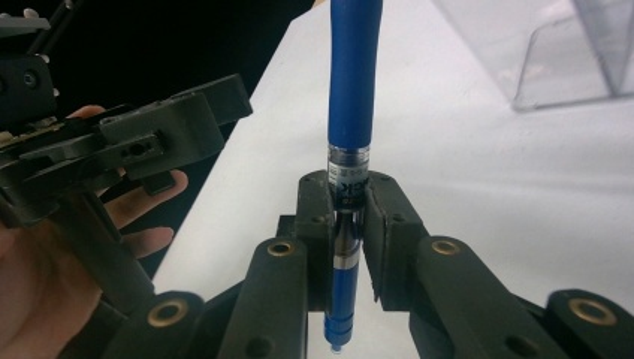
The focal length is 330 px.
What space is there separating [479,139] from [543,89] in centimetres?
4.0

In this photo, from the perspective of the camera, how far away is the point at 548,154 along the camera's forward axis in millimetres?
148

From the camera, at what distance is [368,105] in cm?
8.0

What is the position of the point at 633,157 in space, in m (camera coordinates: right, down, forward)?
(0.122, -0.009, 0.124)

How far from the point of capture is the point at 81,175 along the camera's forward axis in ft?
0.405

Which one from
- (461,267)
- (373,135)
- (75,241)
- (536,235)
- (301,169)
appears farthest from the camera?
(301,169)

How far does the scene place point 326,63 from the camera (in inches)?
14.89

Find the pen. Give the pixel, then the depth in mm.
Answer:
[355,74], 75 mm

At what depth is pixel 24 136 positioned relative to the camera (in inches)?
6.21

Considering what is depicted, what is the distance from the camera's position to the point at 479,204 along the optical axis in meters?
0.163

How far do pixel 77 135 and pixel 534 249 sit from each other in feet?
0.735

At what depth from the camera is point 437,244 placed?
7.1 cm

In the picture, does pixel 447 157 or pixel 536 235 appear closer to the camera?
pixel 536 235

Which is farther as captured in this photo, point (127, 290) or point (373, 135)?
point (373, 135)

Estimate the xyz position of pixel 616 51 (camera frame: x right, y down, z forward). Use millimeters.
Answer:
(108, -46, 116)

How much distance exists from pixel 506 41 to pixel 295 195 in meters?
0.209

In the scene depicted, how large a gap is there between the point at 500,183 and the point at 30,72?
0.243m

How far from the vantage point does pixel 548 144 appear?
5.90 inches
